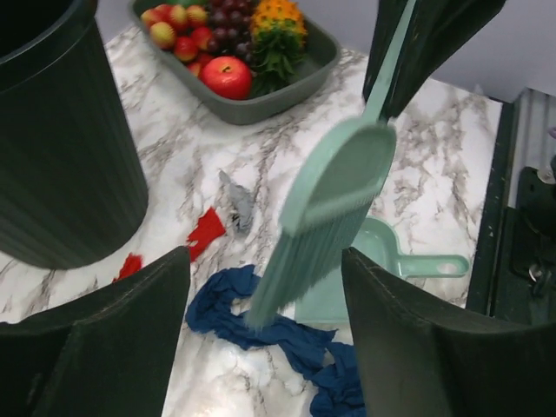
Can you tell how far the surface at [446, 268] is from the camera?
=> From where the picture was taken, the surface at [446, 268] is about 40.1 centimetres away.
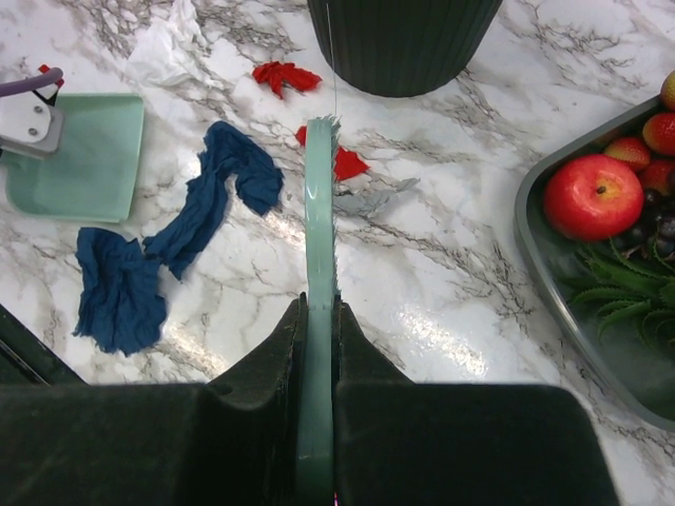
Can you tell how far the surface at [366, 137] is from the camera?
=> From where the picture was taken, the surface at [366, 137] is about 44.2 centimetres away.
